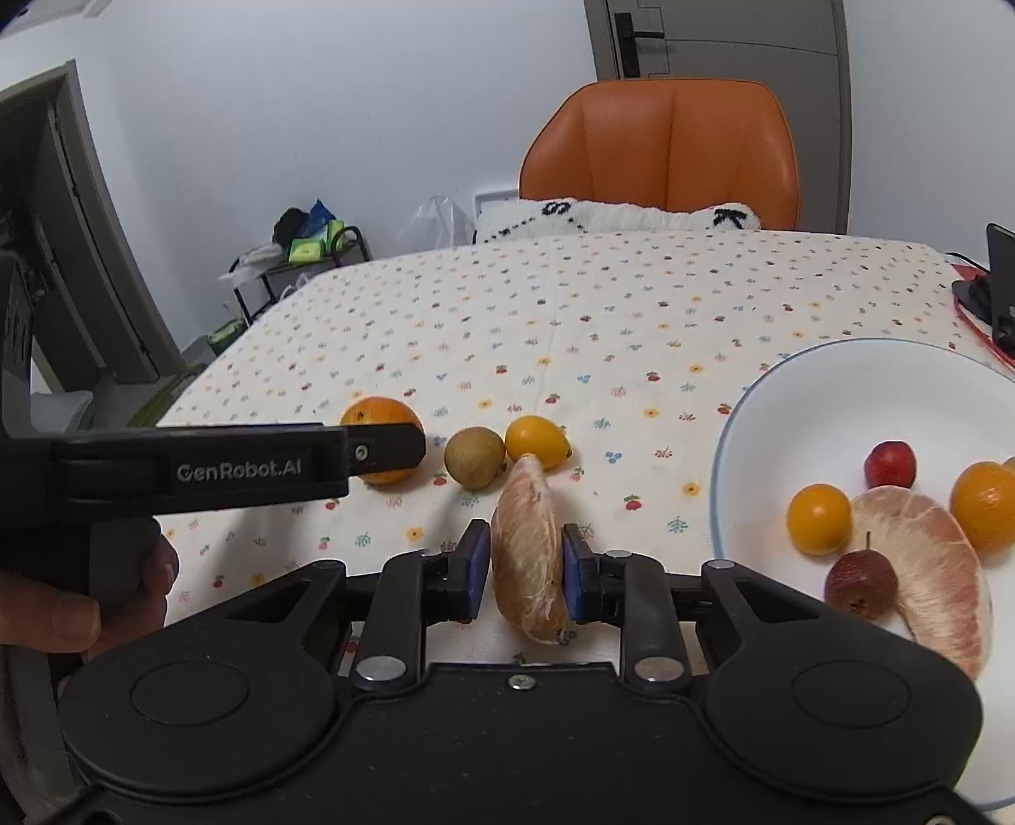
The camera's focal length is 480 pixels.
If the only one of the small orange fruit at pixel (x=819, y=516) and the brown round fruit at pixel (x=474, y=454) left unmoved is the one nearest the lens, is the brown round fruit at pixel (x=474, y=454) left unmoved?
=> no
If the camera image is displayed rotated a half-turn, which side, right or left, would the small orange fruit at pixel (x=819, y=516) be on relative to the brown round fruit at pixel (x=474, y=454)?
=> left
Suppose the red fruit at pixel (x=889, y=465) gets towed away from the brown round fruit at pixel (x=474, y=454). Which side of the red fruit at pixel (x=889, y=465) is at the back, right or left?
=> left
